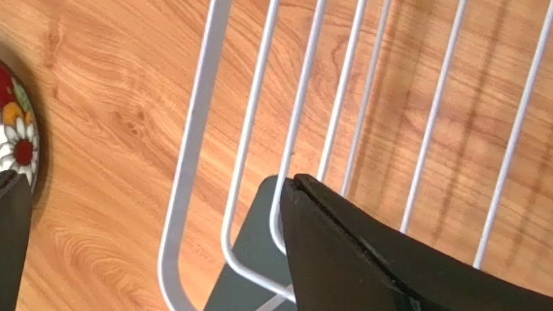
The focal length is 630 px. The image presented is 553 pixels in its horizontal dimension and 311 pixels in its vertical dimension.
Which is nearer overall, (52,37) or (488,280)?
(488,280)

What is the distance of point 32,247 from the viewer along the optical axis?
0.440 m

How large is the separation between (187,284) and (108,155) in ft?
0.315

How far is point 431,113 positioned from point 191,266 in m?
0.161

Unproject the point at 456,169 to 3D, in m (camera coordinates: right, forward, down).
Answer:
(0.077, 0.297, 0.006)

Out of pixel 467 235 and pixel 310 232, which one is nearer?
pixel 310 232

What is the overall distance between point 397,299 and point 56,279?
0.394 metres

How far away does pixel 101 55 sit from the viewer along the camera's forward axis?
389 mm

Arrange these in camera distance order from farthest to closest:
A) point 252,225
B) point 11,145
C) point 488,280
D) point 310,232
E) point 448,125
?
point 11,145, point 252,225, point 448,125, point 310,232, point 488,280

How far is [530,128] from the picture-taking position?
11.11 inches

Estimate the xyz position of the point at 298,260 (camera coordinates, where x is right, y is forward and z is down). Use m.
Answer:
(0.004, 0.134, 0.022)

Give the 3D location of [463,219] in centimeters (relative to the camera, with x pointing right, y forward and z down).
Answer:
(7.9, 29.9, 2.7)

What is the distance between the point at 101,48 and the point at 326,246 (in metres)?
0.313

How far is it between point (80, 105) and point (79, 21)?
56 millimetres

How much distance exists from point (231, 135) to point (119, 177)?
0.089 m

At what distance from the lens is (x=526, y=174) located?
28.5cm

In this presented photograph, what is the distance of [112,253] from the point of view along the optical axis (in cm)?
40.1

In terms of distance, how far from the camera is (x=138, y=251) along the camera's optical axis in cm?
39.1

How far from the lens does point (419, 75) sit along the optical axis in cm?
30.0

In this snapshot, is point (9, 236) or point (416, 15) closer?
point (9, 236)

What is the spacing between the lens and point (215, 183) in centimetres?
35.8

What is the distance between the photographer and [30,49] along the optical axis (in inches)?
16.54

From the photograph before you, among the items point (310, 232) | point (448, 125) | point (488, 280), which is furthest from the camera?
point (448, 125)
